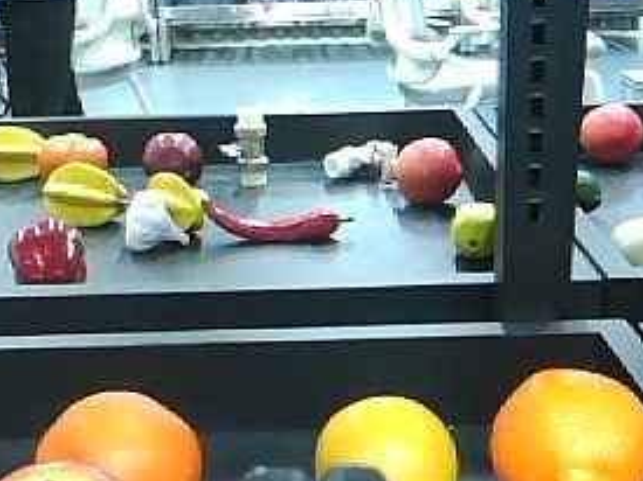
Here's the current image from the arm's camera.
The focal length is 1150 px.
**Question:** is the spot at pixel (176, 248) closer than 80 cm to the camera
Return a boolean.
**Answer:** False

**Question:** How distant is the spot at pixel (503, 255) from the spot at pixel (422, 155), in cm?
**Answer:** They're about 44.2 cm apart.

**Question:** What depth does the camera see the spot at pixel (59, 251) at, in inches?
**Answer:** 42.5 in.

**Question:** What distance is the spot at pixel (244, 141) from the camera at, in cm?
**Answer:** 136.5 cm or so.

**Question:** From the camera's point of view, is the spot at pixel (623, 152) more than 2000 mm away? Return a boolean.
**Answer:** False

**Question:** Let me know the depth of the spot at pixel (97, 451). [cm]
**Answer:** Somewhere near 64.0 cm.

